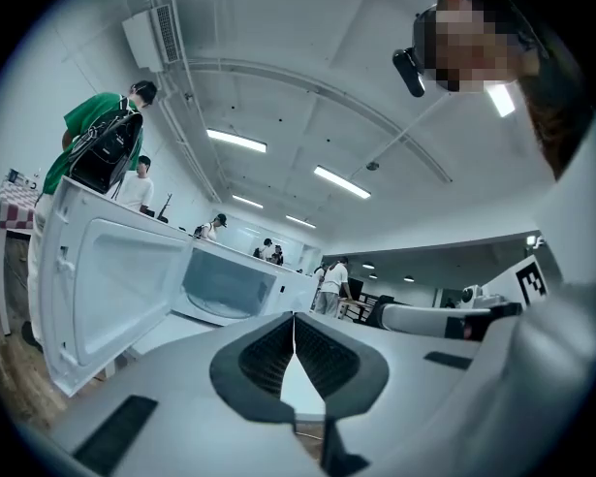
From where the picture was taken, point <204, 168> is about 3.8 m away.
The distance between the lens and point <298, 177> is 4.3 m.
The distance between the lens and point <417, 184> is 2.6 m.
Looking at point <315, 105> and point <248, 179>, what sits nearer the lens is point <315, 105>.
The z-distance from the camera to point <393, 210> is 3.2 m.
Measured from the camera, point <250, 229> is 5.5 m away.
